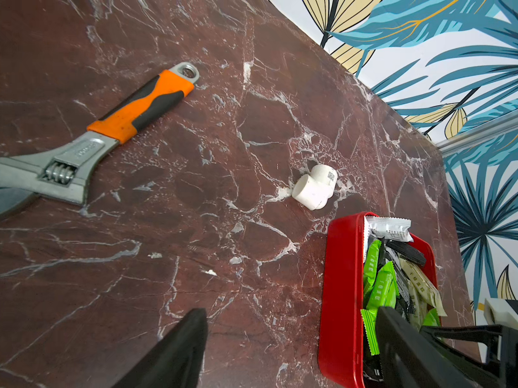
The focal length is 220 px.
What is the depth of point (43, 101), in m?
0.170
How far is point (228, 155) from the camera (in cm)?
25.1
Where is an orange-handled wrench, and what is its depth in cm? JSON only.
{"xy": [81, 154], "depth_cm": 16.7}
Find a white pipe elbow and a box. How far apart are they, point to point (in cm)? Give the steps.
White pipe elbow: pixel (313, 188), depth ≈ 27.0 cm
Box: pixel (342, 285), depth ≈ 25.8 cm
Difference across the image ≈ 11.3 cm
Depth difference = 27.0 - 25.8 = 1.2 cm
Total distance = √(difference across the image² + depth difference²) = √(11.3² + 1.2²) = 11.4 cm
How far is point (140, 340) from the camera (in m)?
0.168
